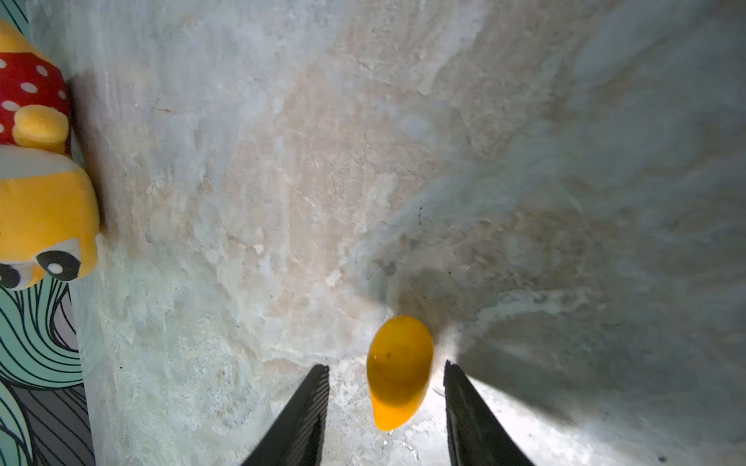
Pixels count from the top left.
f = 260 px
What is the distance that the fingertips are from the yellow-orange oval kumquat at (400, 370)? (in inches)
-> 0.4 inches
